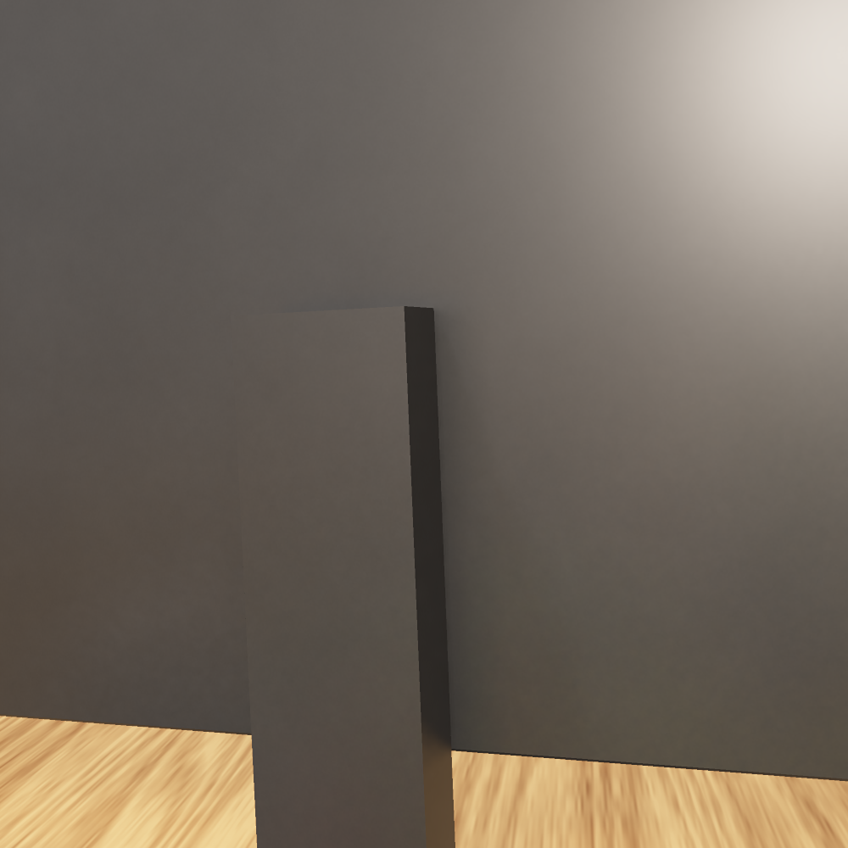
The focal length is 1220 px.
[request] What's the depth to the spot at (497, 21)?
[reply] 35.6 cm
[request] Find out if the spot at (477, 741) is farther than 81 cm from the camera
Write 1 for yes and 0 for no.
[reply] 0
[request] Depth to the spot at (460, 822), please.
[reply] 69.6 cm
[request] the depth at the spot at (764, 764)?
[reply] 34.4 cm
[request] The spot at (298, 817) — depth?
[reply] 36.6 cm
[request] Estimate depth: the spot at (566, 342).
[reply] 35.6 cm
